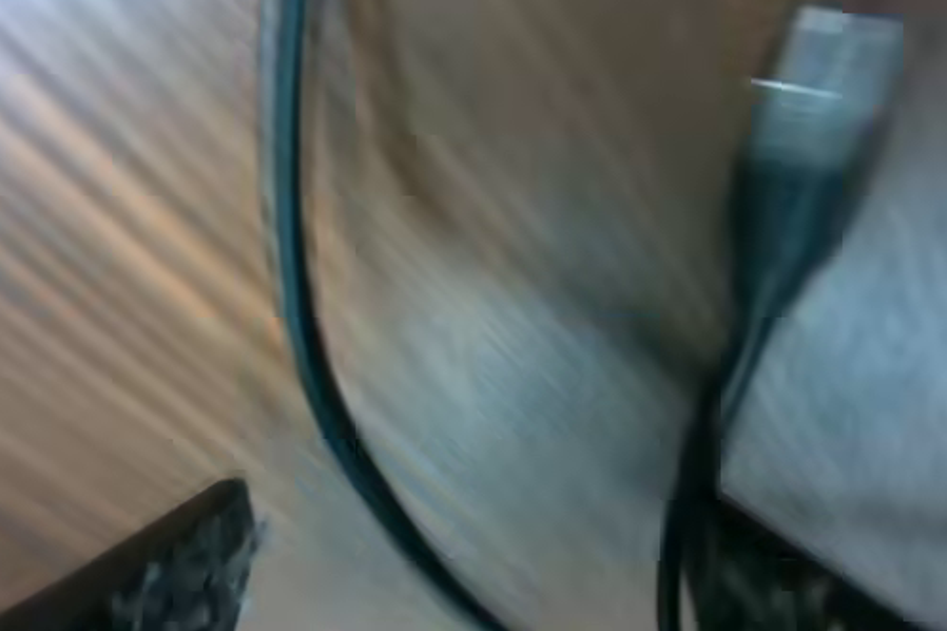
### Which way and how far, horizontally and vertically, to line the fingers up with the plug at (814, 75)? Reply in plain English.
Shift it 3.2cm right and 6.6cm up.

